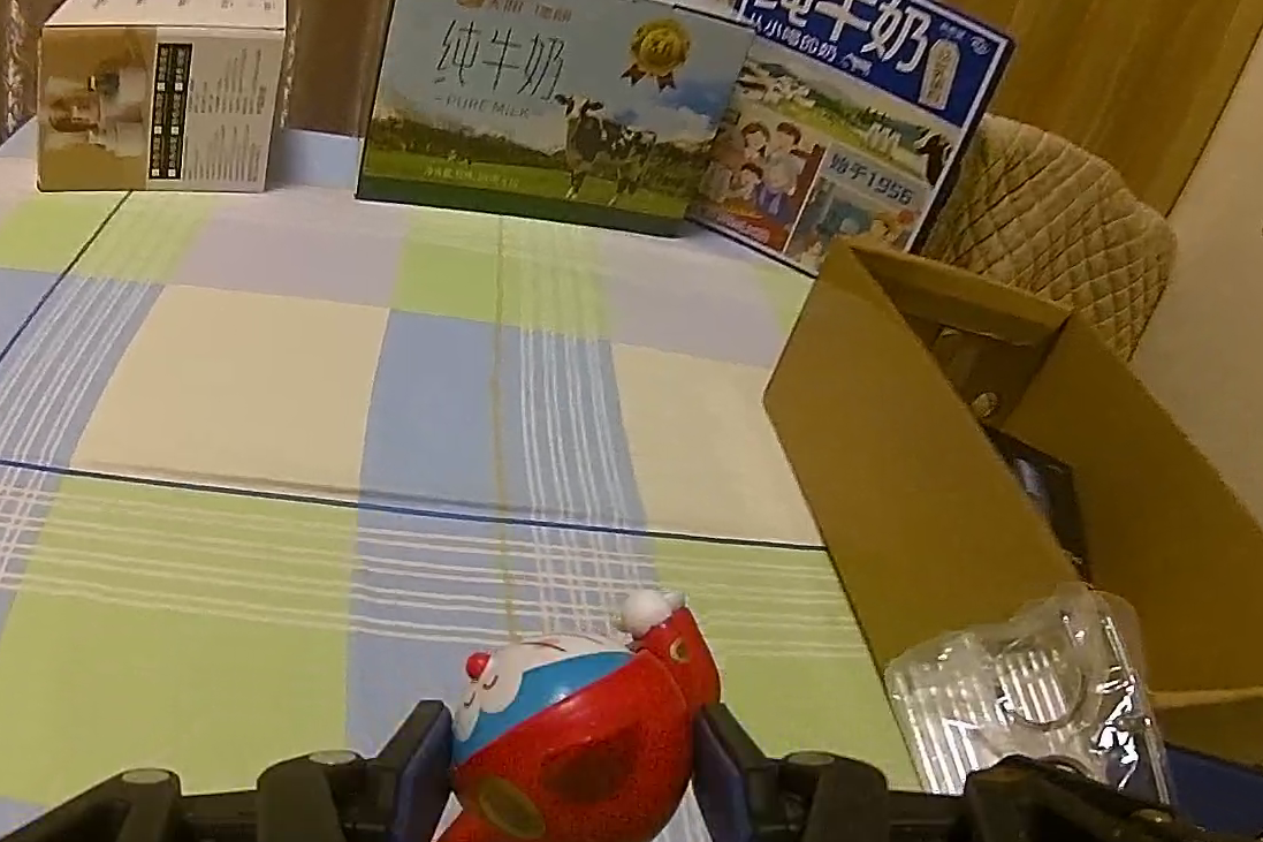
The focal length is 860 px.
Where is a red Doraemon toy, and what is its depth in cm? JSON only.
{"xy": [575, 729], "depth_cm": 13.3}
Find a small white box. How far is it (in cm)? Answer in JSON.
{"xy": [159, 80], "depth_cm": 49.1}
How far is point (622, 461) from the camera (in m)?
0.472
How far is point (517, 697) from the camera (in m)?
0.138
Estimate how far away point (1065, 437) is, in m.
0.532
